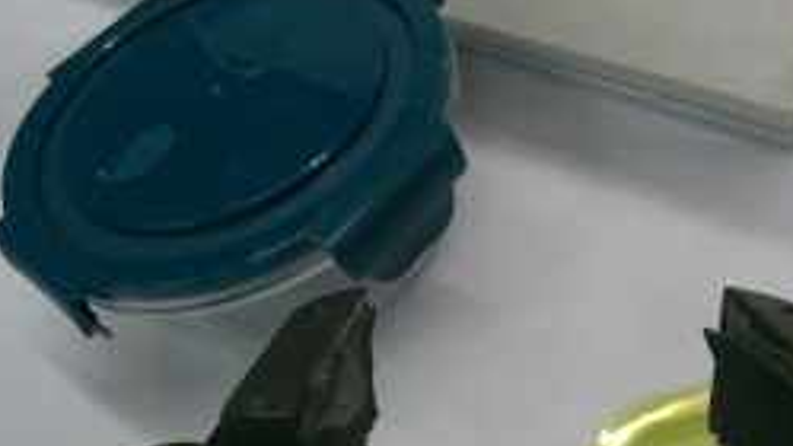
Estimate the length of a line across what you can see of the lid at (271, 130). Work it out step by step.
True size ~ 14.6 cm
Edges: (4, 179), (452, 97)
Size in pixels = sqrt((452 - 4)**2 + (179 - 97)**2) = 455 px
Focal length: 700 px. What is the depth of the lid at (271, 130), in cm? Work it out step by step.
Distance = focal length * true size / size in pixels = 700 * 14.6 / 455 = 22.5 cm
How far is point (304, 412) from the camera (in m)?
0.073
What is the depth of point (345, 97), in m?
0.209
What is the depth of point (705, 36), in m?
0.270
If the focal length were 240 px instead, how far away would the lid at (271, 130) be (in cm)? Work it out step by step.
Distance = focal length * true size / size in pixels = 240 * 14.6 / 455 = 7.7 cm
